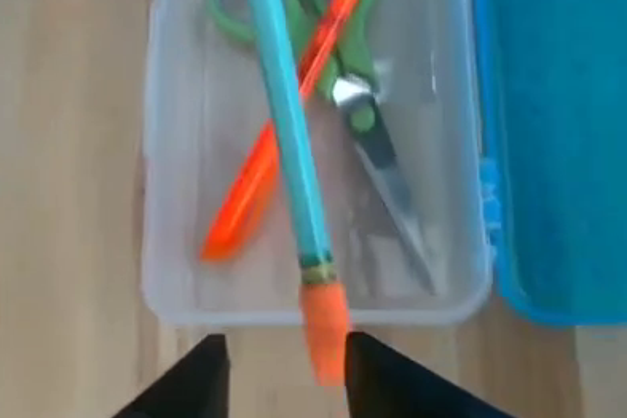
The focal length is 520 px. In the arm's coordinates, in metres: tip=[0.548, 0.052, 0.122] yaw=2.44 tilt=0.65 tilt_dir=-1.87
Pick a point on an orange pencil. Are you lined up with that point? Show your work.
Orange pencil: pixel (251, 193)
Where the gripper would land if it went straight down: (348, 372)
Error right in the picture ~ -0.038 m
Error up in the picture ~ 0.078 m
Picture right, in the arm's axes = (cos(yaw), sin(yaw)) = (cos(2.44), sin(2.44)) = (-0.764, 0.645)
Picture up, in the arm's axes = (-sin(yaw), cos(yaw)) = (-0.645, -0.764)
Move = error right * picture right + error up * picture up = -0.038 * (-0.764, 0.645) + 0.078 * (-0.645, -0.764) = (-0.021, -0.084) m
Target = tip + move = (0.548, 0.052) + (-0.021, -0.084) = (0.527, -0.032) m
Length of the move = sqrt((-0.021)**2 + (-0.084)**2) = 0.087 m
Lined up (within 0.02 m)? 0.087 >= 0.02, so no
